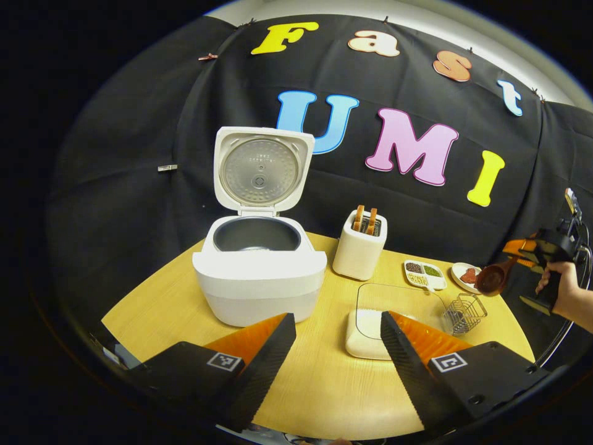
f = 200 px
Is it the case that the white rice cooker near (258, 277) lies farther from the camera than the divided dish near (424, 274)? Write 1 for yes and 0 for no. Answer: 0
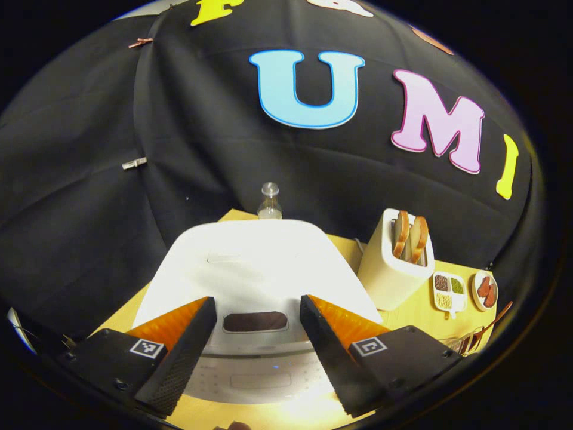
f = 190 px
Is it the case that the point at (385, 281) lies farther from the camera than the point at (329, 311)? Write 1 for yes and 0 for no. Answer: 1
